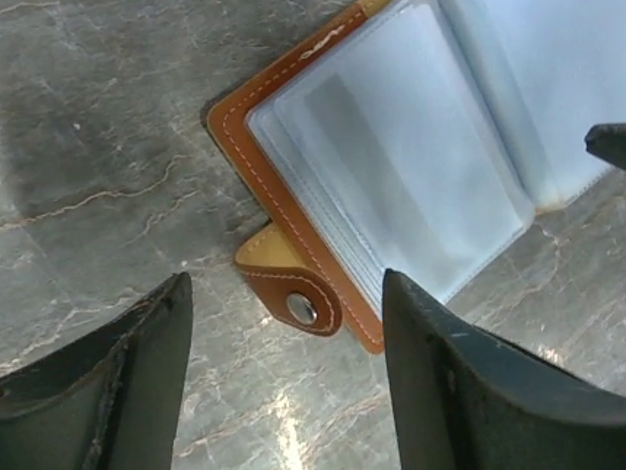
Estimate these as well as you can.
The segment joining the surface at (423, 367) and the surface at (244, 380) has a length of 9.9 centimetres.
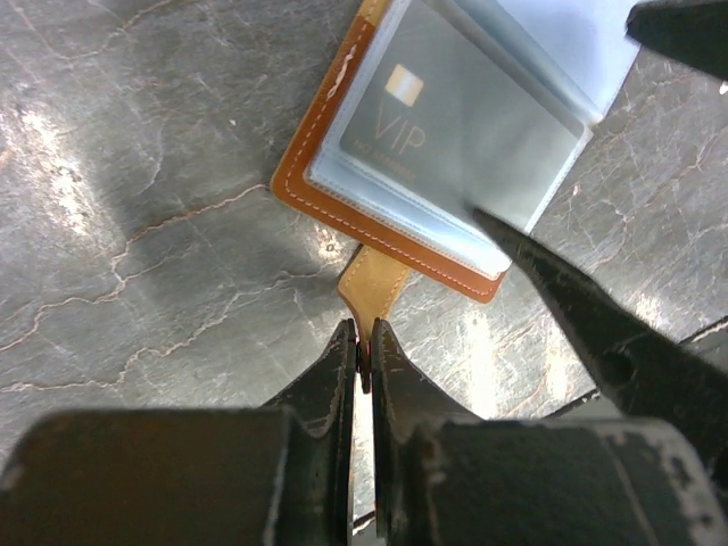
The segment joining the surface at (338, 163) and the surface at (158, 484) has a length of 11.8 centimetres.
